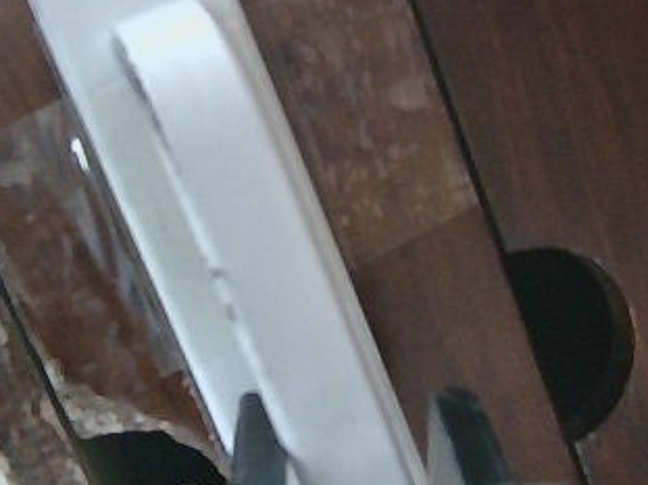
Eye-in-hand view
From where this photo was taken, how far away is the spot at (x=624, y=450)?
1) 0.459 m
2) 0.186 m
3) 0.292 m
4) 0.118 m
2) 0.186 m
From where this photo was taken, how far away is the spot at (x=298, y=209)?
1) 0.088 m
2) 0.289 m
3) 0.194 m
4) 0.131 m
4) 0.131 m
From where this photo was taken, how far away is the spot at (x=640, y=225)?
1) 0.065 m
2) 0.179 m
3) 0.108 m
2) 0.179 m
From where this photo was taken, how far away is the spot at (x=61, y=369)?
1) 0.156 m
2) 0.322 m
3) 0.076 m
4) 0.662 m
1) 0.156 m
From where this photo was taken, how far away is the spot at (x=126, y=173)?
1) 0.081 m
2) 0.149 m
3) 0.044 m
2) 0.149 m
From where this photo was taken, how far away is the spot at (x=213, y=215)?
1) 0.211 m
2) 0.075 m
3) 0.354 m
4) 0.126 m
4) 0.126 m
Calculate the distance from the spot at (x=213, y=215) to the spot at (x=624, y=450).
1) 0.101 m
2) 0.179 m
1) 0.101 m
